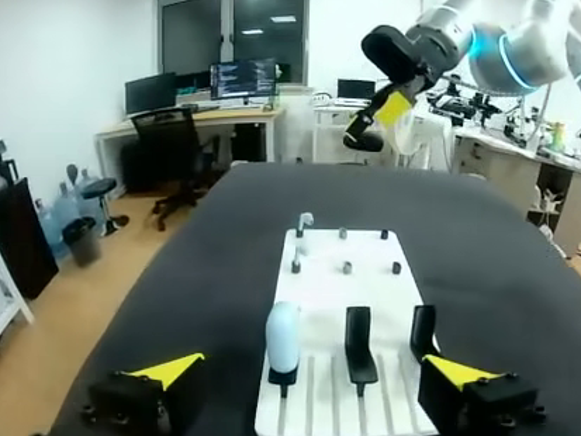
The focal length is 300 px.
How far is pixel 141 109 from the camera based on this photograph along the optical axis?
7.519 feet

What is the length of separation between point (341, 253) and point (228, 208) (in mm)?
238

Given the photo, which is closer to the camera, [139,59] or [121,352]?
[121,352]

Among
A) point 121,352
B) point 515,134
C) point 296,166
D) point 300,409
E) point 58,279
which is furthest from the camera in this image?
point 515,134

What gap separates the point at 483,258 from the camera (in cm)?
35.7

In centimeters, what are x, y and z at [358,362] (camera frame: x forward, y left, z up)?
(19.8, -5.0, -10.7)

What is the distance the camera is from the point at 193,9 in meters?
2.364

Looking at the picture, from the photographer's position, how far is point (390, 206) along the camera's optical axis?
20.13 inches

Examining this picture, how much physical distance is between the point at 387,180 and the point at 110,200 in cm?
257.3

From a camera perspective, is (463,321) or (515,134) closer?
(463,321)

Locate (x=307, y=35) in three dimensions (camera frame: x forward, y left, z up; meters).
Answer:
(2.332, -0.121, 1.671)

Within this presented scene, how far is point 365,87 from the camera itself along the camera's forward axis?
87.39 inches

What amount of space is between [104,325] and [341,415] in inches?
55.92

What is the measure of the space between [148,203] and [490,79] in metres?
2.560

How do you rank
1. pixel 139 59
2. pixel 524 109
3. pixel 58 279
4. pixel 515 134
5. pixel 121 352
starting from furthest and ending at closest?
1. pixel 139 59
2. pixel 524 109
3. pixel 515 134
4. pixel 58 279
5. pixel 121 352

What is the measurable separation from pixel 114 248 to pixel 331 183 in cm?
175.9

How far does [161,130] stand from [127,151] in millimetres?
1114

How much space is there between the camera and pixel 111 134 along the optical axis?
2.008 meters

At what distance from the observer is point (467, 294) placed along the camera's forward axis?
292 millimetres

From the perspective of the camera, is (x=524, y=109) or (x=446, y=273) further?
(x=524, y=109)

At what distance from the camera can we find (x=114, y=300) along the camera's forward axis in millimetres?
1325

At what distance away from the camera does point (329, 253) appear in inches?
14.56

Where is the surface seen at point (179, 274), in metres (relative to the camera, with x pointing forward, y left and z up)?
(0.348, 0.140, -0.068)
